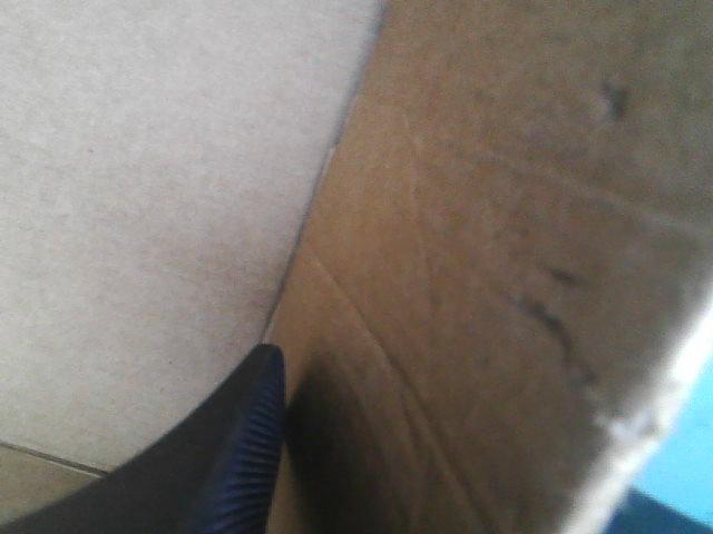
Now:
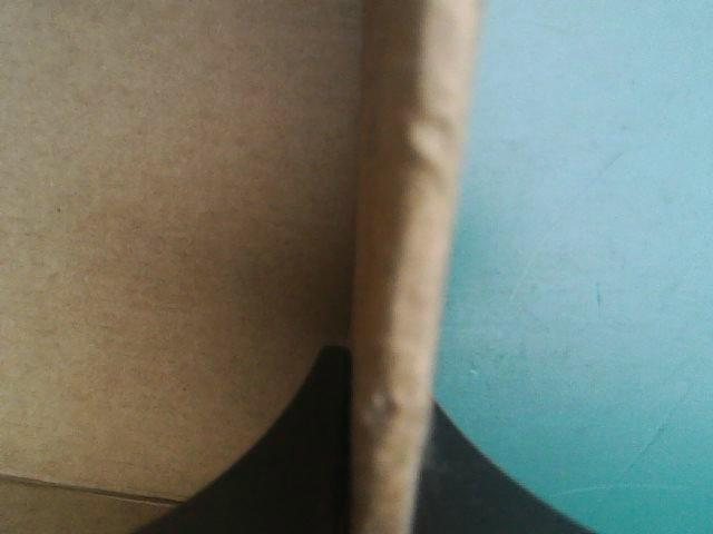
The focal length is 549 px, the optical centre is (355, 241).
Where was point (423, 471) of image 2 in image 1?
on the gripper
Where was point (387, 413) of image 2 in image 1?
on the gripper
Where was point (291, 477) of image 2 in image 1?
on the gripper
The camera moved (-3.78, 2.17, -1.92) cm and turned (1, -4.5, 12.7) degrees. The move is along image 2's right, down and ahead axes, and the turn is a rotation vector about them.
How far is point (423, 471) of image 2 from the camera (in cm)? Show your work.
Same point in image 1: it moves with the camera, so can't triangulate
Depth ≈ 7.4 cm
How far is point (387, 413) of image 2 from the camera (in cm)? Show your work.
Same point in image 1: it moves with the camera, so can't triangulate
Depth ≈ 9.1 cm
